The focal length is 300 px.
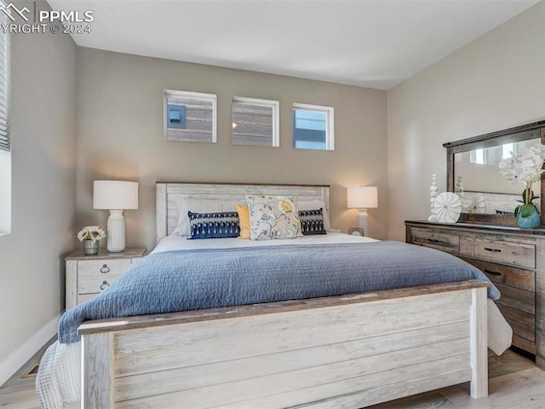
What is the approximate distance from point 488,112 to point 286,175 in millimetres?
2092

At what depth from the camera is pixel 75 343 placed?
3.80ft

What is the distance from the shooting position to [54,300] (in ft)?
8.18

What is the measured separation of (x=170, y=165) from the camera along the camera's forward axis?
10.6 ft

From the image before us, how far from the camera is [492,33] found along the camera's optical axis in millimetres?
2591

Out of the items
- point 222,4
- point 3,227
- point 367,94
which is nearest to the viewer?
point 3,227

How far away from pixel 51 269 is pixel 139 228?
864 millimetres

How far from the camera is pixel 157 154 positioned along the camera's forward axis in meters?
3.22

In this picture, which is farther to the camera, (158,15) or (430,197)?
(430,197)

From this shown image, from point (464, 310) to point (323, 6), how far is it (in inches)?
92.4

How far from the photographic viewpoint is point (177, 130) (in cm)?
339

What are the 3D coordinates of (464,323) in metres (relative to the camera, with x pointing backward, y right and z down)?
(-1.57, 1.03, 0.64)

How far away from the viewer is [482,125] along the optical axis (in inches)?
106

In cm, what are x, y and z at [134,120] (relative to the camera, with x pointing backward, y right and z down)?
(-316, -144, -88)

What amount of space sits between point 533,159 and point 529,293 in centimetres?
93

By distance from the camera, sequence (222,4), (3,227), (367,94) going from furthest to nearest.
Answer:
(367,94) > (222,4) > (3,227)

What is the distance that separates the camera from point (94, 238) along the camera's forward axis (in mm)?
2724

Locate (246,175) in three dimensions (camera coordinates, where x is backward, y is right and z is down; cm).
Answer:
(-345, -30, -34)

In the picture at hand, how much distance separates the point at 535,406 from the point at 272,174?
9.31ft

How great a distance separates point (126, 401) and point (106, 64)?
314 cm

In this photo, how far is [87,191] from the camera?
3.05m

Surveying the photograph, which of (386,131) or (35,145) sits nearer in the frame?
(35,145)
